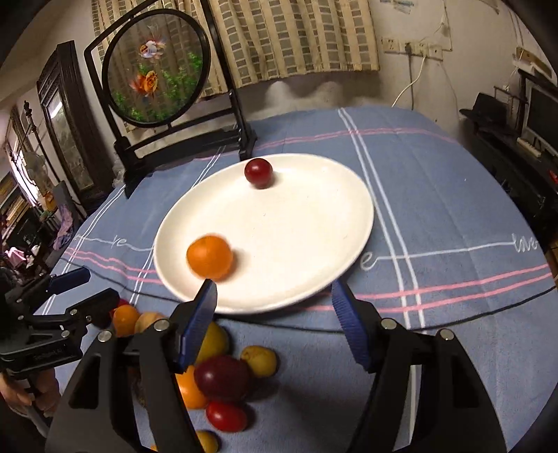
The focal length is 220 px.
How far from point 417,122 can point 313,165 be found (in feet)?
1.047

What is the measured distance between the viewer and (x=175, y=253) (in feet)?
0.767

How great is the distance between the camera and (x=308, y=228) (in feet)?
0.763

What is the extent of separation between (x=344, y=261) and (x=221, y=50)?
0.422 meters

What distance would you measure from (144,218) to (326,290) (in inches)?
13.48

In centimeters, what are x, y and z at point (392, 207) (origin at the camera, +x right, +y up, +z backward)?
(13.3, 2.3, -22.0)

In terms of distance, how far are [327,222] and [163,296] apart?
0.205 metres

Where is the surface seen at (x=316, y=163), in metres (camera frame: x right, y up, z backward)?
(0.056, 0.089, -0.286)

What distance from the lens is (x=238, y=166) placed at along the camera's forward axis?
1.066 feet

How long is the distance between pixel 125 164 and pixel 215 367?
563 millimetres

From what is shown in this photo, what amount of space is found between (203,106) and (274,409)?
1.210m

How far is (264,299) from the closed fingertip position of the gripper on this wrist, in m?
0.055

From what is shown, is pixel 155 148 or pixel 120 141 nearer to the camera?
pixel 120 141

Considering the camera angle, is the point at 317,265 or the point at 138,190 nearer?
the point at 317,265

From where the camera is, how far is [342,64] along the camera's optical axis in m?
0.634

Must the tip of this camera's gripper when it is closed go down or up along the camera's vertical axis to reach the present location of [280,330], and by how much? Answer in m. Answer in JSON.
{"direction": "down", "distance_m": 0.048}

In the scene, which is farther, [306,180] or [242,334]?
[306,180]

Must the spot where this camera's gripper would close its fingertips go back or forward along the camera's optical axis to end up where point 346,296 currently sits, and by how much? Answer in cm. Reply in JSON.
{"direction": "back", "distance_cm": 3.4}

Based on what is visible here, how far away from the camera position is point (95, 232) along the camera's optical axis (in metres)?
0.365

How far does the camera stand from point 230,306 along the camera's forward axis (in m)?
0.160

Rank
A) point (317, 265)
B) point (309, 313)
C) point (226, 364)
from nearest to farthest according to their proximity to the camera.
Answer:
point (226, 364) < point (309, 313) < point (317, 265)

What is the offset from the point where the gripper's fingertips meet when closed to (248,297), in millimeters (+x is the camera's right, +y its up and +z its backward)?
(-26, -26, -56)

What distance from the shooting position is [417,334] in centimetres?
6.7

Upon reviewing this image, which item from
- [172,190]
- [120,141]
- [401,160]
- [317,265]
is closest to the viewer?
[317,265]

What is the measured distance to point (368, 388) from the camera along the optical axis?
0.358 feet

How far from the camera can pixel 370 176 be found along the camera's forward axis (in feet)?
0.883

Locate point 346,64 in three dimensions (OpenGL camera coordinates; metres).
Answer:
(0.285, 0.658, -0.650)
